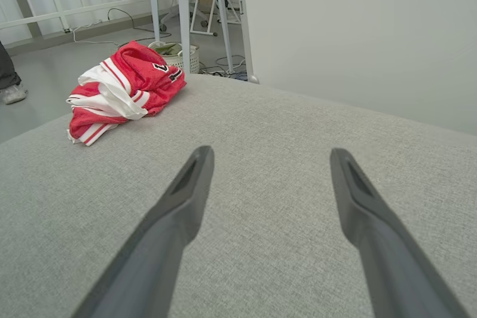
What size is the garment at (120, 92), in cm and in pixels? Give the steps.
Actual size ≈ 16.8 cm
Opposite edges: (68, 128), (165, 62)
Size in the image = √((165 - 68)² + (128 - 62)²) = 117 px
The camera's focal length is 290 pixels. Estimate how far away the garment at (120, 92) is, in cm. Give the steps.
Depth = focal length · actual size / size in the image = 290 · 16.8 / 117 = 41.6 cm
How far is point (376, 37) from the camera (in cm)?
58.1
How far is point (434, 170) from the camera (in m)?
0.28
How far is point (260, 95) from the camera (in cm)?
48.3
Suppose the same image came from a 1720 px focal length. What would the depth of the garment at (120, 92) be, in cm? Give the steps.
Depth = focal length · actual size / size in the image = 1720 · 16.8 / 117 = 247.0 cm
